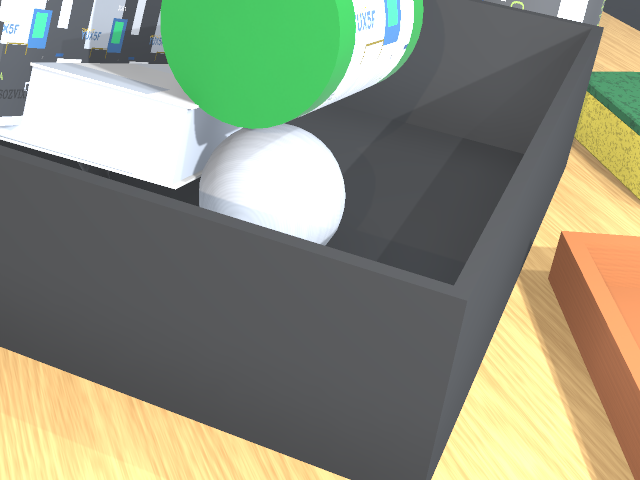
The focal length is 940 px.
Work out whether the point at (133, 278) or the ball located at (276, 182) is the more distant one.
The ball located at (276, 182)
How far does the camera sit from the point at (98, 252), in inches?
11.1 in
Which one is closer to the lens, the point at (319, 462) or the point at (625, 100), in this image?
The point at (319, 462)
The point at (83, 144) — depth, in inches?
13.4 in
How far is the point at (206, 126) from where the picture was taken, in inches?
14.2 in
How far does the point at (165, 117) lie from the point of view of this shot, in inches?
13.1 in
